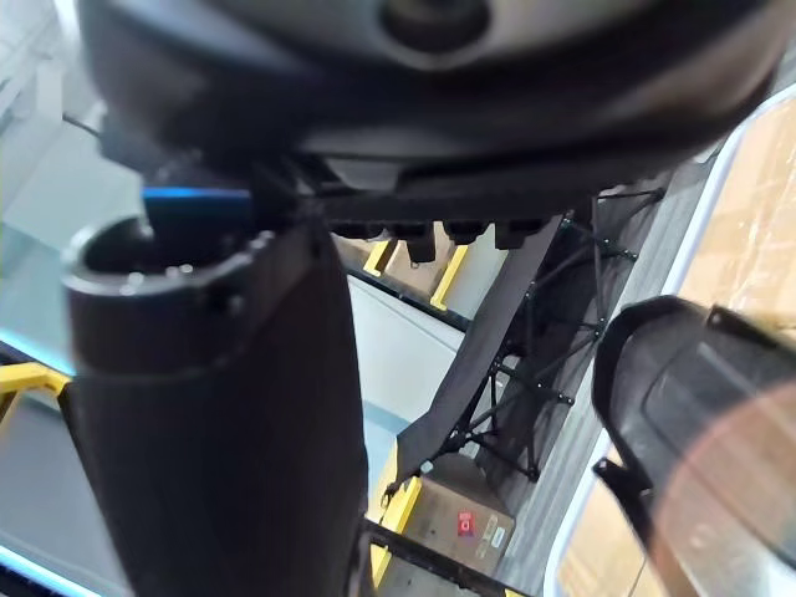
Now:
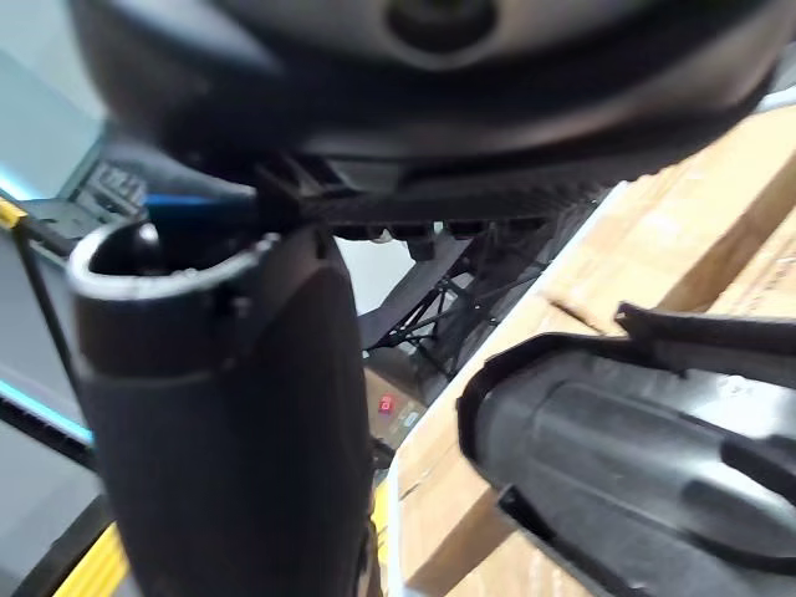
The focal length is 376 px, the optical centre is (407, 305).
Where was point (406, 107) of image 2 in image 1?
on the gripper
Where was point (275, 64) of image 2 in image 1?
on the gripper
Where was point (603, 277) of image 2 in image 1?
[783, 273]
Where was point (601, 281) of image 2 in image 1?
[783, 278]
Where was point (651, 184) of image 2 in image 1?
[771, 168]
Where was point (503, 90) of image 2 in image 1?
on the gripper
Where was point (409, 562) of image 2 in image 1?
out of view
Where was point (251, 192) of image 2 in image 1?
moved
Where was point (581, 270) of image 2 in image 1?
[735, 278]
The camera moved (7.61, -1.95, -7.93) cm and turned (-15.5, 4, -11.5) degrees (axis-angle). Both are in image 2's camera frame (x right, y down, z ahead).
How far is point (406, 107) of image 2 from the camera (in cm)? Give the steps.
Same point in image 1: it moves with the camera, so can't triangulate
Depth by eye ~ 4.8 cm
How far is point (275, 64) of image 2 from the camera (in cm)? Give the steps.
Same point in image 1: it moves with the camera, so can't triangulate
Depth by eye ~ 4.4 cm
